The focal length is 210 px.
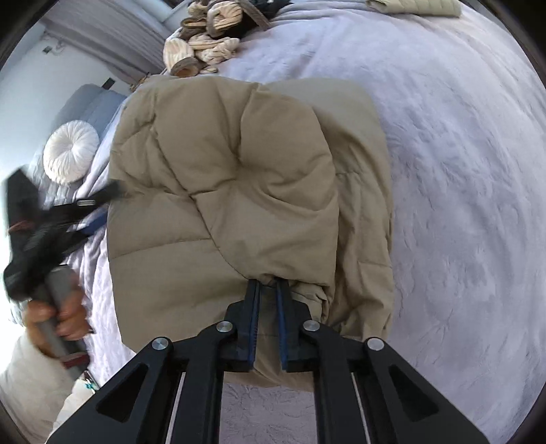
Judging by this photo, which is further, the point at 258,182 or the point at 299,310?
the point at 258,182

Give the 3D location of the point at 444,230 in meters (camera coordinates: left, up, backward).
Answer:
(-0.153, 0.001, -0.133)

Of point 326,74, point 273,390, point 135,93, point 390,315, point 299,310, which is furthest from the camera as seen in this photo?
point 326,74

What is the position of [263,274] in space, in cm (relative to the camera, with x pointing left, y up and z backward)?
(0.2, -2.3, -11.3)

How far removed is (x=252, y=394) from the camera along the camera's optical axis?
0.178 meters

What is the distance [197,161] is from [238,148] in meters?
0.029

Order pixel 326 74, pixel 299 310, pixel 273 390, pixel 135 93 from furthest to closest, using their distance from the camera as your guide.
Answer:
pixel 326 74 > pixel 273 390 > pixel 135 93 > pixel 299 310

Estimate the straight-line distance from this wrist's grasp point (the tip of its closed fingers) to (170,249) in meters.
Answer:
0.071

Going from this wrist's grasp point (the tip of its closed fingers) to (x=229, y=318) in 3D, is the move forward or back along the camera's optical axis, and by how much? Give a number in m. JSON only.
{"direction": "back", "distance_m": 0.045}

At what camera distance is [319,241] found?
117 mm

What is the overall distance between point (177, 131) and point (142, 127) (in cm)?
3.9

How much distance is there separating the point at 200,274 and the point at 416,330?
0.566 feet

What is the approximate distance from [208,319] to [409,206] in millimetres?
183

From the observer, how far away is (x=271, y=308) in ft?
0.357

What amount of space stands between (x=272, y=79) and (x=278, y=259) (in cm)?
33.6

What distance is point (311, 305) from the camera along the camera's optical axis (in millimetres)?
107

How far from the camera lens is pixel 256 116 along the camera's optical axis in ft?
0.393

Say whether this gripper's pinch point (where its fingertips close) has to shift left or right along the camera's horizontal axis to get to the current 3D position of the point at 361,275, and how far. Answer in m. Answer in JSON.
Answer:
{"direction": "right", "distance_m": 0.055}

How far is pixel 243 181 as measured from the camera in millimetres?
133

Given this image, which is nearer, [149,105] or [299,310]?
[299,310]

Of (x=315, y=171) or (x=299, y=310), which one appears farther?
(x=315, y=171)

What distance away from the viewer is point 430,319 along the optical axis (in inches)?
4.80

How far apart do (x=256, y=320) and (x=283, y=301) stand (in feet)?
0.055

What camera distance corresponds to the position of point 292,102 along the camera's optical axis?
11.5 cm

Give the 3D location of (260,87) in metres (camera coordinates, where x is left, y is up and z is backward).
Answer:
(0.005, 0.103, -0.123)

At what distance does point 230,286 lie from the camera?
0.116m

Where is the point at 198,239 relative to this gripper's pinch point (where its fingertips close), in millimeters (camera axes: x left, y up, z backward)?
(46, 32, -1)
